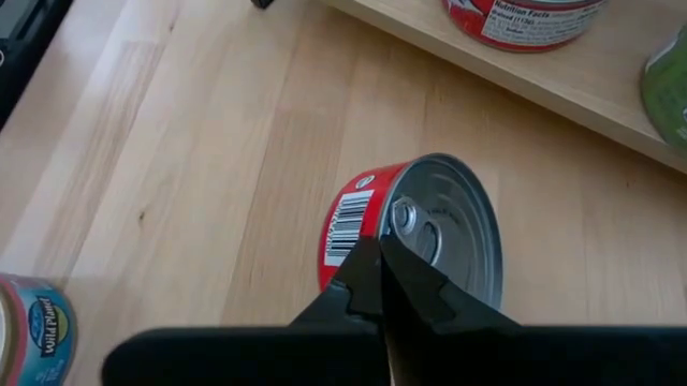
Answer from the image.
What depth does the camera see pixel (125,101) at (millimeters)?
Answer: About 239 mm.
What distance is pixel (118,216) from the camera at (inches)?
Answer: About 8.3 in.
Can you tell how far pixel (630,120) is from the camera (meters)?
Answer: About 0.163 m.
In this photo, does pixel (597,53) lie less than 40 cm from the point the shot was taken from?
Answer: Yes.
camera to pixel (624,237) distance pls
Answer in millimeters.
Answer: About 187 mm.
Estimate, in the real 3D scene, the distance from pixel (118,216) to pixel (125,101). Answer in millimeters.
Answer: About 84 mm.
